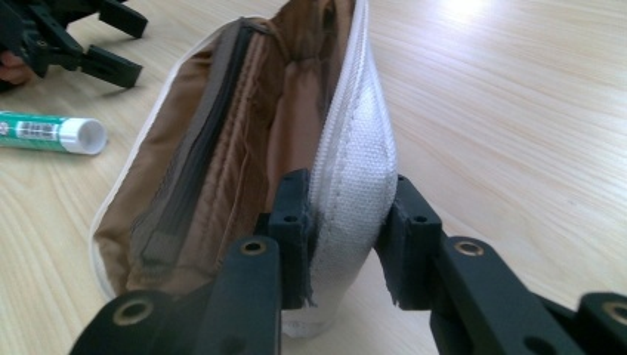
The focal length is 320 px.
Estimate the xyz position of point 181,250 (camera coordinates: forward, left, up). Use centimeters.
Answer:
(13.6, 5.6, -3.1)

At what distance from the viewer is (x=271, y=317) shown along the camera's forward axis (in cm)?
5.1

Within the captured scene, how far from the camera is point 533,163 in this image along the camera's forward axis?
0.194 meters

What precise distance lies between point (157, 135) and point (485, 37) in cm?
28.8

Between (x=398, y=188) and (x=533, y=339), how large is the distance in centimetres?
4.9

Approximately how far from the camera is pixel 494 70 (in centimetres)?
25.5

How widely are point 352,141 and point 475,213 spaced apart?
12.5 cm

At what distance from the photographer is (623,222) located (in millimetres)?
166

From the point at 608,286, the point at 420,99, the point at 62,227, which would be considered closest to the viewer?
the point at 608,286

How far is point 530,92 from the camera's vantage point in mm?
235

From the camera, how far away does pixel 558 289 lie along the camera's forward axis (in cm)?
14.7

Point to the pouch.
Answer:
(244, 148)

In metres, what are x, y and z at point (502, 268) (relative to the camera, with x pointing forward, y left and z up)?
(0.063, -0.037, -0.018)

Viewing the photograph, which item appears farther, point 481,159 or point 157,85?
point 157,85

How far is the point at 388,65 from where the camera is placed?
27.0 cm

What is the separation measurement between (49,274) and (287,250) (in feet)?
0.556

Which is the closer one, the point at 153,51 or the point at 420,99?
the point at 420,99

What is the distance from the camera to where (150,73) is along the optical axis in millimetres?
289
